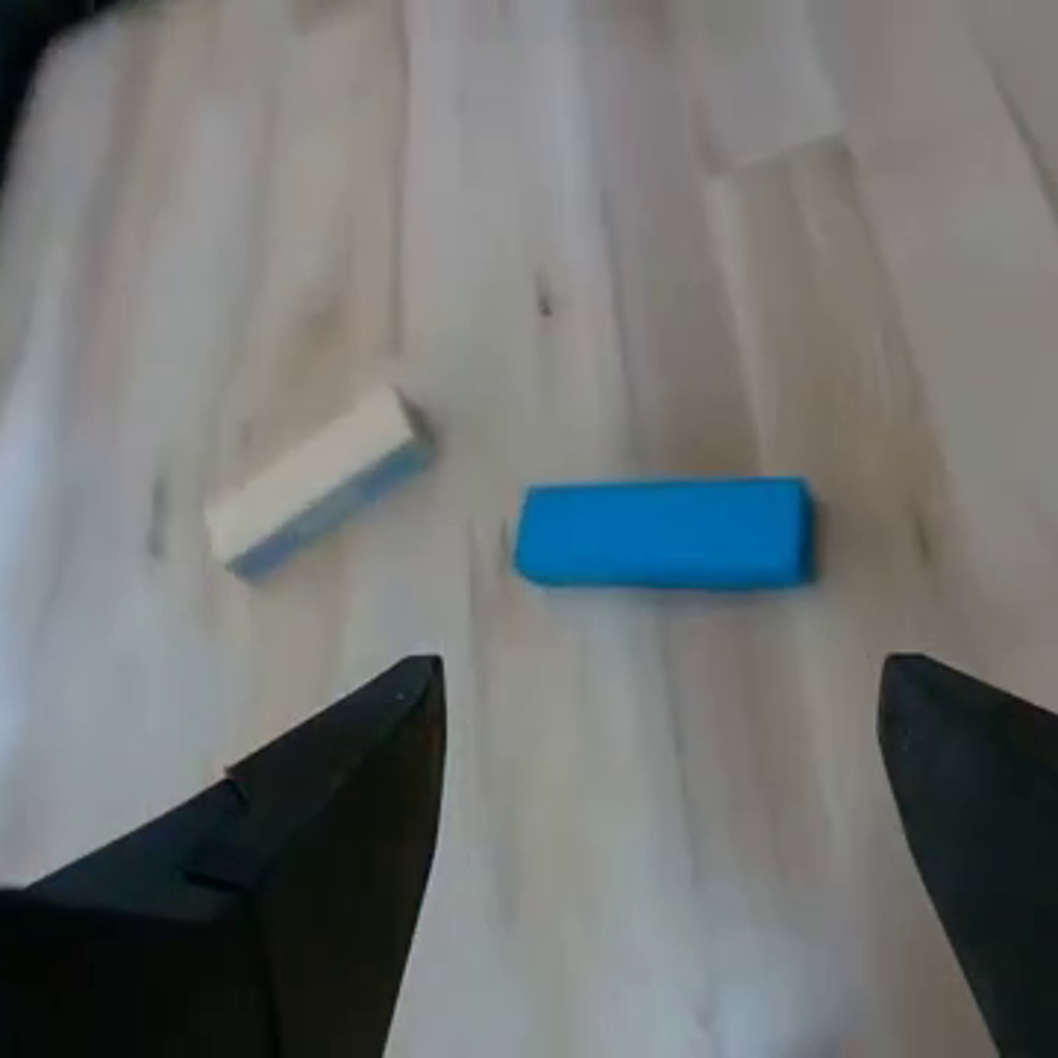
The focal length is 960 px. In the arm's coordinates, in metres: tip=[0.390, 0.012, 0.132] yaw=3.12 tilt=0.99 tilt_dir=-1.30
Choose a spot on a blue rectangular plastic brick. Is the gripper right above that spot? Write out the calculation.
Blue rectangular plastic brick: pixel (618, 533)
Going straight down, the gripper lands at: (849, 911)
Gap right in the image ≈ -0.040 m
Gap up in the image ≈ 0.090 m
Image right, in the arm's axes = (cos(yaw), sin(yaw)) = (cos(3.12), sin(3.12)) = (-1.000, 0.022)
Image up, in the arm's axes = (-sin(yaw), cos(yaw)) = (-0.022, -1.000)
Move = gap right × image right + gap up × image up = -0.040 × (-1.000, 0.022) + 0.090 × (-0.022, -1.000) = (0.038, -0.091) m
Goal = tip + move = (0.390, 0.012) + (0.038, -0.091) = (0.428, -0.079) m
Distance to move = √(0.038² + (-0.091)²) = 0.099 m
Lined up (within 0.02 m)? 0.099 ≥ 0.02, so no
